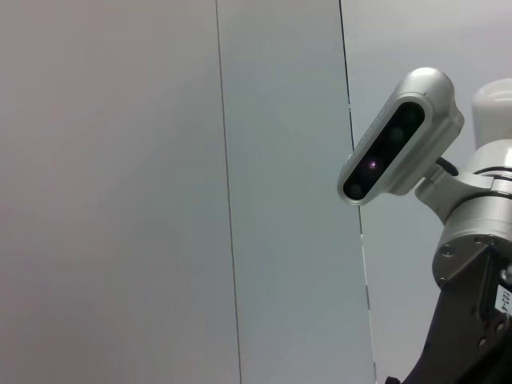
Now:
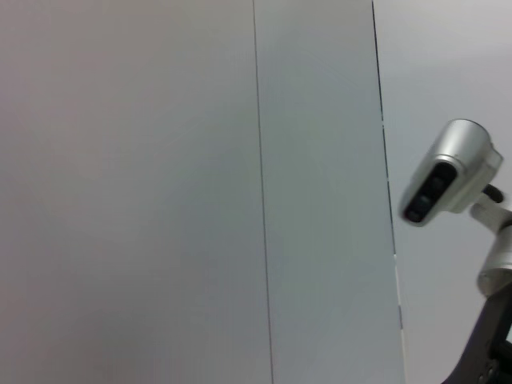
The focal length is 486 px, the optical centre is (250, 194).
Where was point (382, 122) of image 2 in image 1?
[349, 105]
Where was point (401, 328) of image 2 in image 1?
[368, 308]
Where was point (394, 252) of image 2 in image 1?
[362, 235]
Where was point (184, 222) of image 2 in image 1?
[143, 209]
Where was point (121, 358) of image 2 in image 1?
[76, 357]
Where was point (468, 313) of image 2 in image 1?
[434, 293]
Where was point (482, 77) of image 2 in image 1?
[447, 57]
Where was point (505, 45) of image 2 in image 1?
[470, 24]
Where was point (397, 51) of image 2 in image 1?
[362, 31]
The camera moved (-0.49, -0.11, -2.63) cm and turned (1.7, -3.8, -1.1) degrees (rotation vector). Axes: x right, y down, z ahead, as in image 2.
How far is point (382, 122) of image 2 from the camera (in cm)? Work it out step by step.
Match in image 1: (349, 105)
Lens distortion: small
With the camera's turn undone = (349, 105) rotated by (-1.7, 3.8, 1.1) degrees = (384, 121)
Parallax in x = 384 - 382 = 2 px, too small to triangulate
Depth by eye ~ 95.5 cm
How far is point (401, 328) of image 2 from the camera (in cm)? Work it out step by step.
Match in image 1: (368, 308)
Lens distortion: small
With the camera's turn undone = (368, 308) rotated by (-1.7, 3.8, 1.1) degrees = (401, 328)
Parallax in x = 401 - 401 = 0 px, too small to triangulate
Depth by eye ~ 93.2 cm
